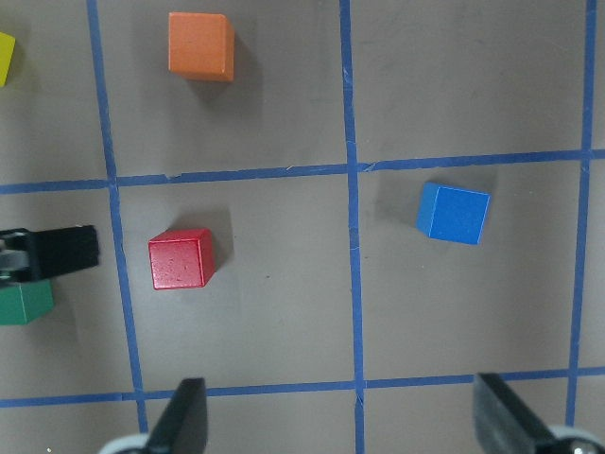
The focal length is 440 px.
Let's figure out how wide the blue block at (452, 213) is. Use a full sentence. The blue block at (452, 213) is approximately 6 cm in width.
The blue block at (452, 213) — depth? Use a full sentence. The blue block at (452, 213) is at a depth of 40 cm.
